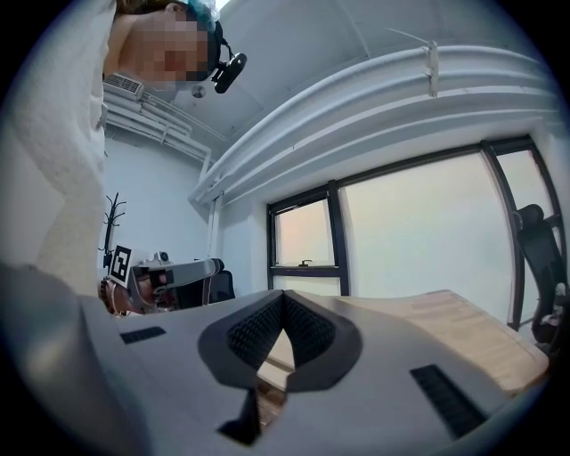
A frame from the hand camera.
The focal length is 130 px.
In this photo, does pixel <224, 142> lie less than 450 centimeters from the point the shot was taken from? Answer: Yes
